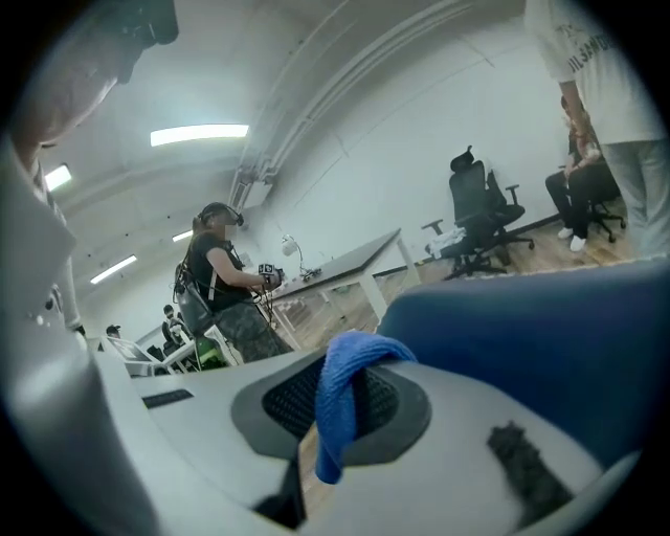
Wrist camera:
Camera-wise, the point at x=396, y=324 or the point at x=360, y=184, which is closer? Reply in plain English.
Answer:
Of the point at x=396, y=324 and the point at x=360, y=184, the shallower in depth is the point at x=396, y=324.
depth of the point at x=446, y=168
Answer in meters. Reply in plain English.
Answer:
From the viewpoint of this photo, the point at x=446, y=168 is 1.58 meters away.
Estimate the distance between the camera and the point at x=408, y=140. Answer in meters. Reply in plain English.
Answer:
The depth at the point at x=408, y=140 is 1.69 meters.
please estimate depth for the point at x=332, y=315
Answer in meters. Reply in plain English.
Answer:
The depth of the point at x=332, y=315 is 2.39 meters.
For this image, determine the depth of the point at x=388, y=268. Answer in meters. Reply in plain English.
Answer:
The range from the camera to the point at x=388, y=268 is 2.73 meters.
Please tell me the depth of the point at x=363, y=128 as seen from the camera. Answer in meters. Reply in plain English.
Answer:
The depth at the point at x=363, y=128 is 1.93 meters.
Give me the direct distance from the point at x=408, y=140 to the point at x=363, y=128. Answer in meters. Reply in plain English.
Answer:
The vector from the point at x=408, y=140 to the point at x=363, y=128 has a length of 0.74 meters.
